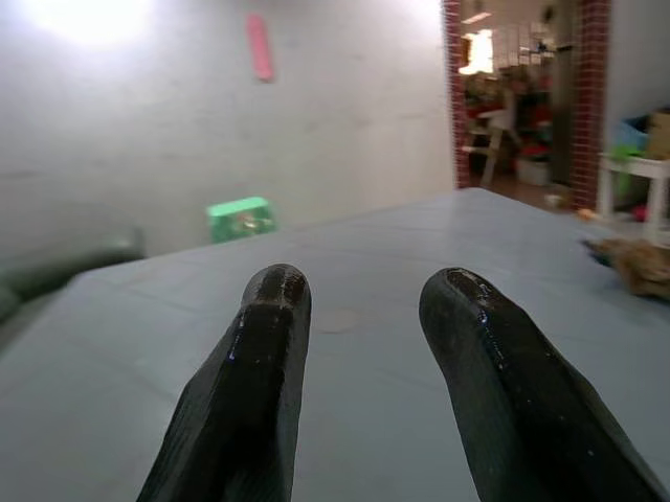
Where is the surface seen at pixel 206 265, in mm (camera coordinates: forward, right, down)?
(812, -251, 31)

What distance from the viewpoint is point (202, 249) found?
0.875m

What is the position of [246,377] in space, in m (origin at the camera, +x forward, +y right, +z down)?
(0.063, -0.014, 0.019)

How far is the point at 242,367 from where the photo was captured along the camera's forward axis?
0.063 metres

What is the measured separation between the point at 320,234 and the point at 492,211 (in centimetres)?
33.2

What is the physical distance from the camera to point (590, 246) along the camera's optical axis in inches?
19.35

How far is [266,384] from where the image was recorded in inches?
2.47

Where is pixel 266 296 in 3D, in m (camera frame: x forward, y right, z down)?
(0.080, -0.013, 0.009)

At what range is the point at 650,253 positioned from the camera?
411 millimetres

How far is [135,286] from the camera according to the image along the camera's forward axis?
78.3 centimetres

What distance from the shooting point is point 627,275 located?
0.415 m

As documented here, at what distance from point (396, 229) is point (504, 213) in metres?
0.203

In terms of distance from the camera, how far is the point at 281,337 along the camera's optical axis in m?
0.069

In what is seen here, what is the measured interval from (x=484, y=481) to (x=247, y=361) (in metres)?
0.044

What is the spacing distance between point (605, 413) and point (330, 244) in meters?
0.741

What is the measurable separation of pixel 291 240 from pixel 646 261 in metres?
0.587

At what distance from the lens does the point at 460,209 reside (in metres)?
0.838
